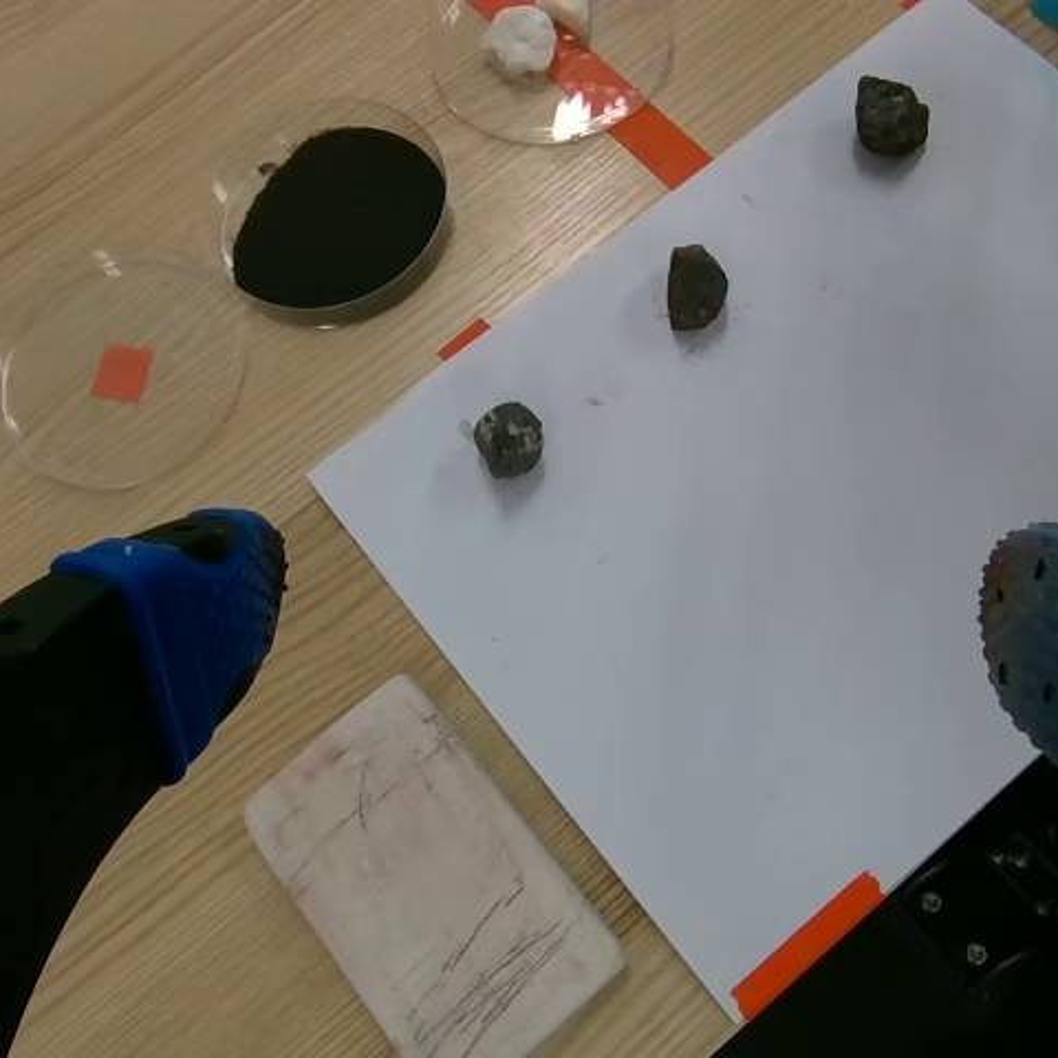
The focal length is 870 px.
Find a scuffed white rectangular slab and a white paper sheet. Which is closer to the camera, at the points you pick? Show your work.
Scuffed white rectangular slab: pixel (426, 869), depth ~ 23.6 cm
White paper sheet: pixel (812, 552), depth ~ 26.3 cm
Comparison: 23.6 < 26.3
Answer: scuffed white rectangular slab
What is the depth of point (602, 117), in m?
0.31
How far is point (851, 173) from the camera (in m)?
0.30
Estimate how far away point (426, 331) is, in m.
0.30
